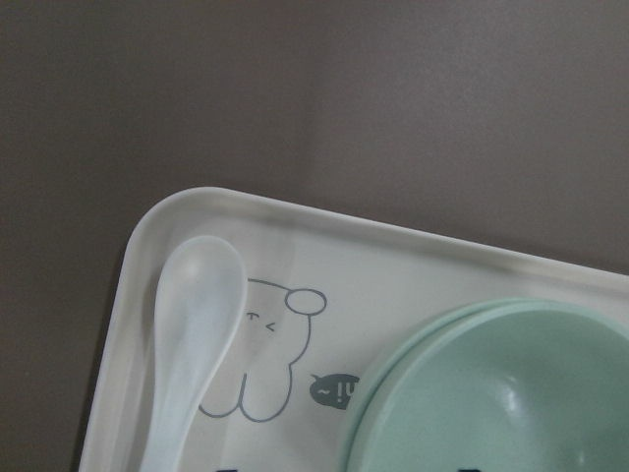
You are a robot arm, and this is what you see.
Say the depth of the white spoon at (x=193, y=325). Round it.
About 0.19 m
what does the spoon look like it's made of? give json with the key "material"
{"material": "smooth plastic or ceramic"}
distance from camera to the point at (x=179, y=15)? Round it.
About 0.21 m
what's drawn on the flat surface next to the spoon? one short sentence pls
there's a simple grey line drawing of a cute cartoon animal with a little speech bubble.
What is the depth value of the point at (x=26, y=450)? Round it.
About 0.19 m
Depth reading at the point at (x=290, y=62)? Round it.
About 0.21 m
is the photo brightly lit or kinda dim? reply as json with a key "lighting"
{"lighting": "dim"}
